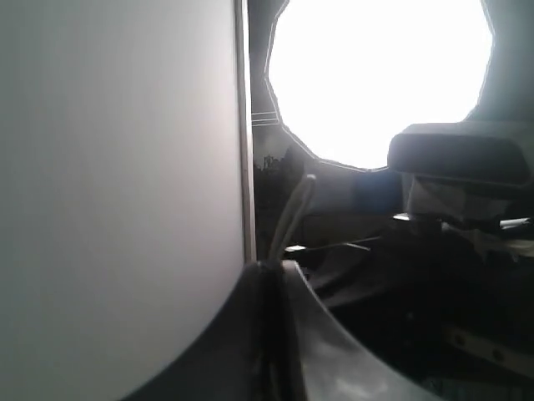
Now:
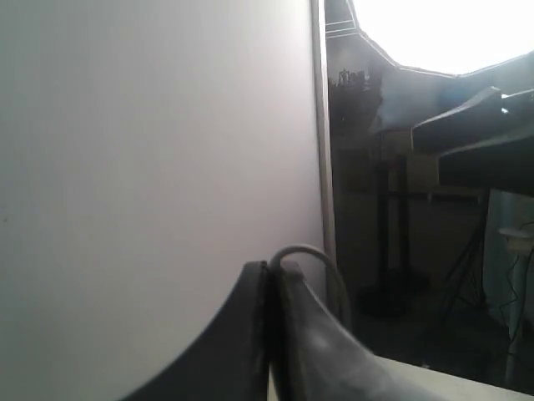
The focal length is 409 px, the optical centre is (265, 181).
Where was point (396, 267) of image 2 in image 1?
hidden
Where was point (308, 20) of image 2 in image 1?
[236, 113]
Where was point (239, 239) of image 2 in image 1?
[156, 332]
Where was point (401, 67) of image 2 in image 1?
[320, 160]
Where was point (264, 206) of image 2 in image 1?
[185, 295]
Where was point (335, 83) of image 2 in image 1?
[260, 168]
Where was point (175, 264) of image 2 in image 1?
[79, 366]
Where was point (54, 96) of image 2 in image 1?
out of view
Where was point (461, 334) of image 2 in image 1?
out of view
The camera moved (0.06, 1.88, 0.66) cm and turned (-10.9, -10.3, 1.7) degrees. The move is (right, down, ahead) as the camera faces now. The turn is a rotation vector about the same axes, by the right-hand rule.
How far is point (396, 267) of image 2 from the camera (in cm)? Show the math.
Same point in image 1: hidden, so can't triangulate
Depth ~ 312.4 cm
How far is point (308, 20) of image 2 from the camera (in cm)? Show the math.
Same point in image 1: (236, 113)
Lens distortion: small
With the camera's turn undone = (236, 113) rotated by (10.9, 10.3, -1.7) degrees = (307, 29)
Shift in y = 29 - 20 = 9 px, too small to triangulate
Depth ~ 125.2 cm
